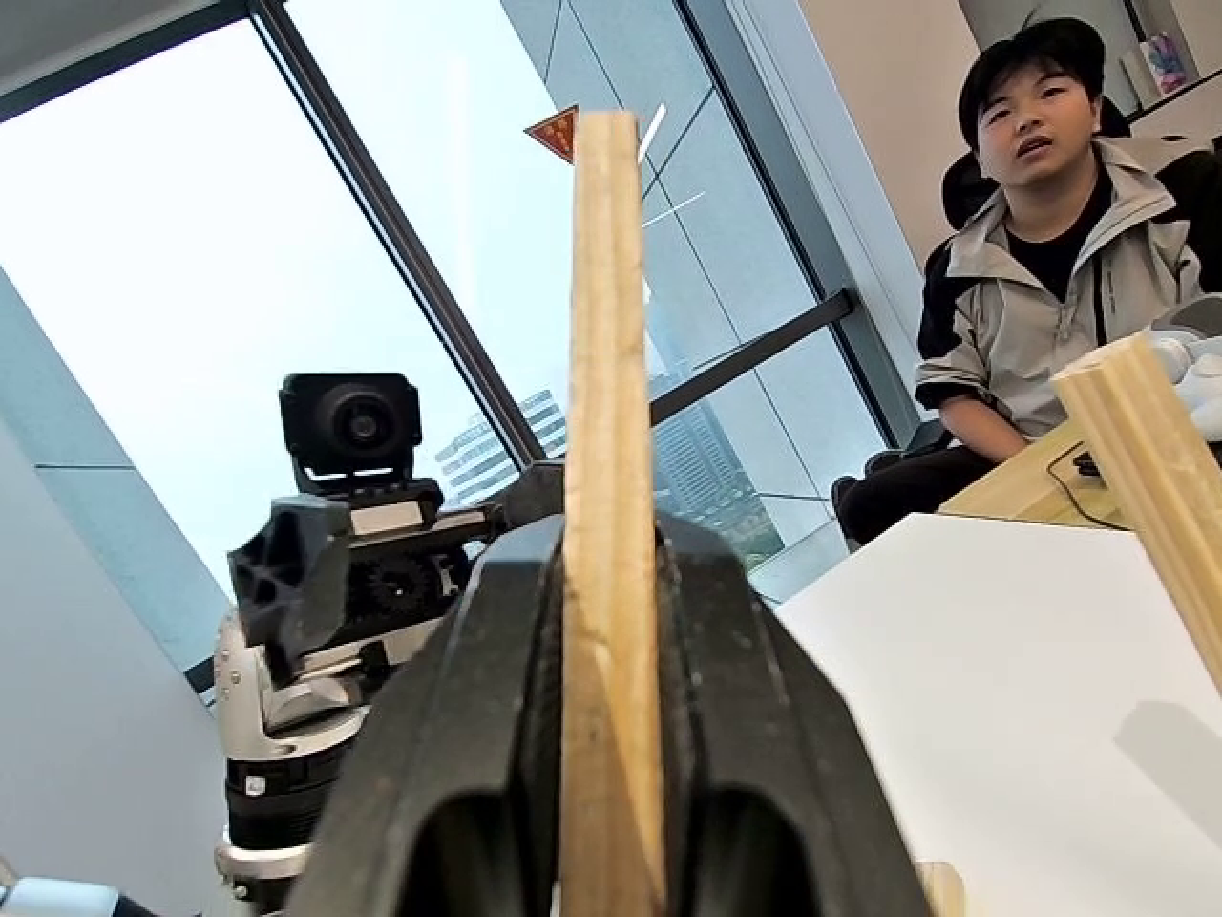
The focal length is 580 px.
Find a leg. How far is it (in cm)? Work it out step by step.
Position in the image: (608, 383)
Opposite edges: (566, 515), (654, 513)
Span in pixels = sqrt((654 - 566)**2 + (515 - 513)**2) = 88 px
Physical span ~ 1.2 cm
Depth = focal length * physical span / span in pixels = 580 * 1.2 / 88 = 7.9 cm
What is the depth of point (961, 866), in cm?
30.6
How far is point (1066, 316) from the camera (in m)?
0.958
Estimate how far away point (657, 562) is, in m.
0.077
